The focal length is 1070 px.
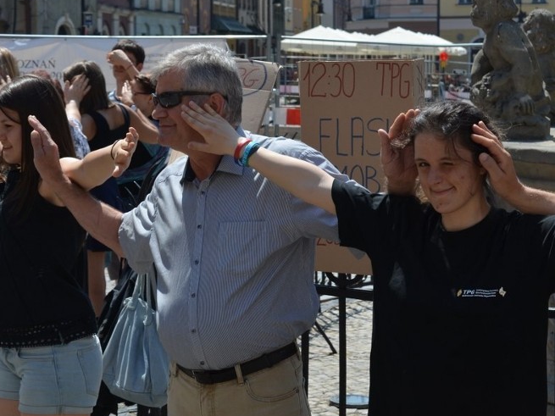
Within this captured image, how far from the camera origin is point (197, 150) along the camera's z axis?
2794 millimetres

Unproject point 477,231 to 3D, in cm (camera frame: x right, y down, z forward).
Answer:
(45, 5, 241)

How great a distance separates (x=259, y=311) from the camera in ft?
9.21

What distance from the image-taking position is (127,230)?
3122mm

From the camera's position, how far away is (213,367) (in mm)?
2835

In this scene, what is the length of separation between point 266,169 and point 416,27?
7006 centimetres

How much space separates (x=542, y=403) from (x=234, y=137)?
1.00 m

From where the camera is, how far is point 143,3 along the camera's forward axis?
45.8m

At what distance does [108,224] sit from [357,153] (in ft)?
3.47

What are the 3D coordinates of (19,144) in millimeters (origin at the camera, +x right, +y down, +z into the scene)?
(-840, -207, 3496)

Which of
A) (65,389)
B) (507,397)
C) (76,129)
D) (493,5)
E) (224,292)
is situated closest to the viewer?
(507,397)

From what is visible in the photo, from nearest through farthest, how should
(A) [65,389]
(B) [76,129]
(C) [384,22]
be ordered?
(A) [65,389]
(B) [76,129]
(C) [384,22]

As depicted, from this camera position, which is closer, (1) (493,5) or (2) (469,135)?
(2) (469,135)

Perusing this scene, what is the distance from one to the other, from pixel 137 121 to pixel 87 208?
9.34 ft

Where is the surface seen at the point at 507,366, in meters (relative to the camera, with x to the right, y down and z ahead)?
(0.51, 0.35, 2.34)

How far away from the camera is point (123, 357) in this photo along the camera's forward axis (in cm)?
374

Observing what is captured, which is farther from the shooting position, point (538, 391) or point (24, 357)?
point (24, 357)

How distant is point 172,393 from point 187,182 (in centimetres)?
60

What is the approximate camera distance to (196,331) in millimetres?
2818

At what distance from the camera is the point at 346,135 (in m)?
3.81

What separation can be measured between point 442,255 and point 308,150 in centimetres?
60

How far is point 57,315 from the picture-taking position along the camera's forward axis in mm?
3410

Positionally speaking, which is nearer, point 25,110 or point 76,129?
point 25,110
